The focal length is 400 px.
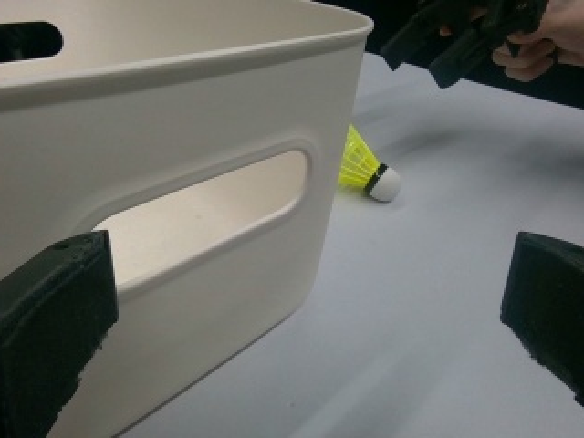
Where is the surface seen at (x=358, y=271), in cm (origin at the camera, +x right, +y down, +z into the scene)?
(4.3, 3.4, 25.9)

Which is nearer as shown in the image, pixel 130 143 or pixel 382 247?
pixel 130 143

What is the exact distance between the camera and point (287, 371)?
0.642 feet

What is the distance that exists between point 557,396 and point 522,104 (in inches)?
18.29

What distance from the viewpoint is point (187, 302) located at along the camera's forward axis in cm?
15.0

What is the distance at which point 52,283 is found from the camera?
0.064 metres

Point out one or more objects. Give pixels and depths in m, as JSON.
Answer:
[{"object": "shuttlecock", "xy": [367, 168], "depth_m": 0.318}]

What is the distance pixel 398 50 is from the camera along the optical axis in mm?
378

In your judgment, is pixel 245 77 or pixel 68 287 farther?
pixel 245 77

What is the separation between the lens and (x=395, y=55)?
38.1cm

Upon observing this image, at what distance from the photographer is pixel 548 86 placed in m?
0.590

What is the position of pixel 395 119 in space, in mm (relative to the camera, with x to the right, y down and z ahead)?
(122, -118, 476)

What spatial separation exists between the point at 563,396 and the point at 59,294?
0.753 ft

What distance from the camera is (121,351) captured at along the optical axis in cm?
13.6

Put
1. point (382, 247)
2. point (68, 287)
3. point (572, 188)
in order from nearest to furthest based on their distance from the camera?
point (68, 287)
point (382, 247)
point (572, 188)

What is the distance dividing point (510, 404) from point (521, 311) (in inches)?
5.63

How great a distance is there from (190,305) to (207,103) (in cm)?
7.8

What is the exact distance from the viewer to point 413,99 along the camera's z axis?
0.534 m
